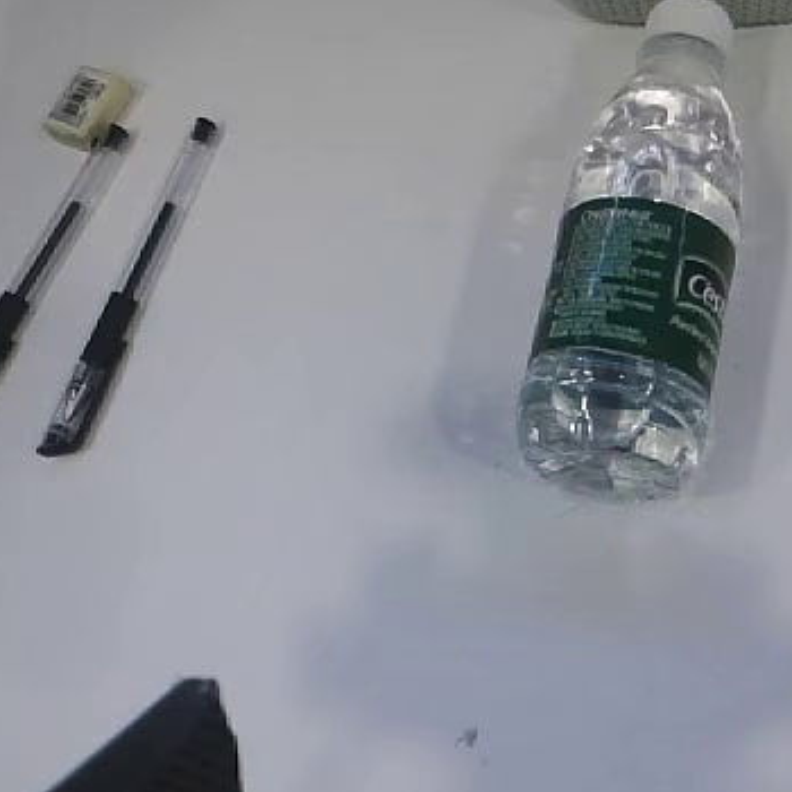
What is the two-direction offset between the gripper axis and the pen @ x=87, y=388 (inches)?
Move the gripper 6.2 inches left and 2.8 inches down.
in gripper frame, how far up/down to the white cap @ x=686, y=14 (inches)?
The gripper should go 2.3 inches up.
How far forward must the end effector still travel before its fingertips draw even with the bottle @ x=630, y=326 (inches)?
8.8 inches more.
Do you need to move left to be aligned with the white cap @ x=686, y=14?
No
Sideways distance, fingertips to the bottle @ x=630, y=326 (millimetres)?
Looks like 37 millimetres right.
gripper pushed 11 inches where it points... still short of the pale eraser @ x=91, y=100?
Yes
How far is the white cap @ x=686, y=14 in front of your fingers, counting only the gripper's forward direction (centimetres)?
Around 31.9 centimetres forward.
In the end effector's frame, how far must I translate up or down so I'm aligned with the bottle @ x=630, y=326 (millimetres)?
Move the gripper 24 millimetres down.
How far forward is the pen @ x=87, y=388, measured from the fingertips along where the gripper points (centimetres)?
30.0 centimetres forward.
